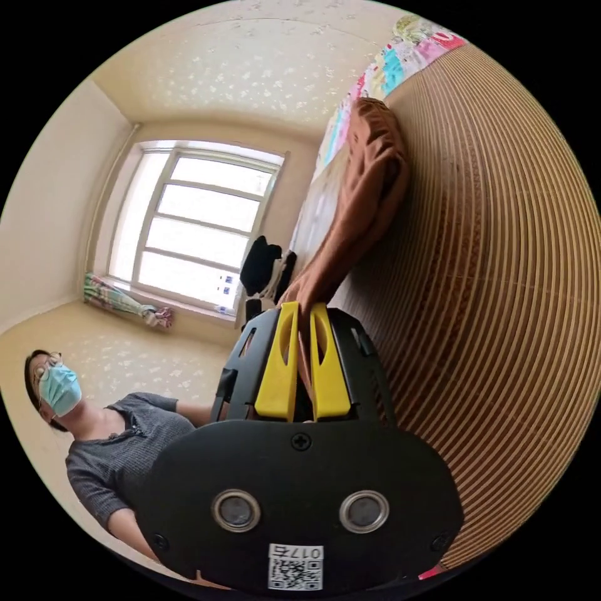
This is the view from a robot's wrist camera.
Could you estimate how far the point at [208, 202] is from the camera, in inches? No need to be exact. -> approximately 64 inches
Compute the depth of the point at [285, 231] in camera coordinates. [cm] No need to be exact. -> approximately 165 centimetres
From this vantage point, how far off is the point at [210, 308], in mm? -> approximately 1871 millimetres
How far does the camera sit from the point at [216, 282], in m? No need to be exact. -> approximately 1.84 metres
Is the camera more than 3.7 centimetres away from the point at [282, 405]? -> yes
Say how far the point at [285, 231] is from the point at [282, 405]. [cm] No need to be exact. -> approximately 179 centimetres
